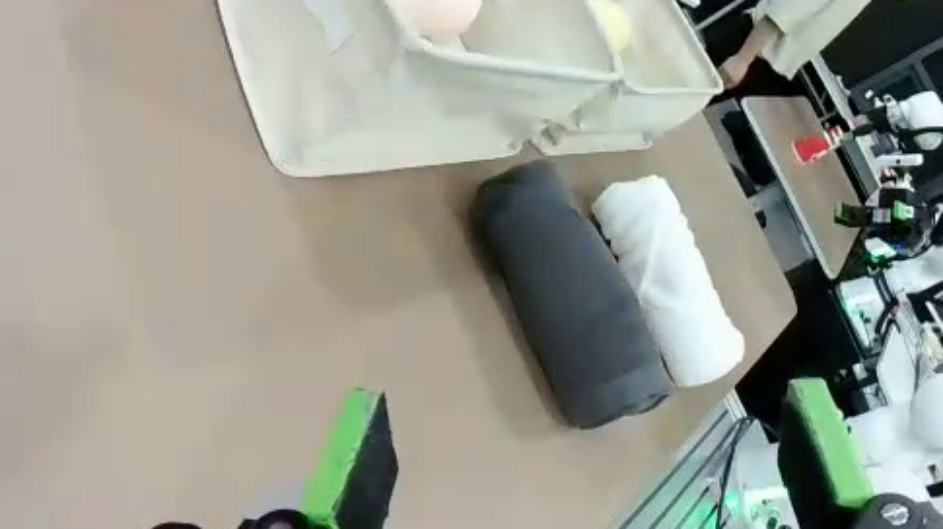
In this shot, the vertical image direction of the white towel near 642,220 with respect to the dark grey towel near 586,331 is up.
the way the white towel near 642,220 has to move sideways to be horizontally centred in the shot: left.
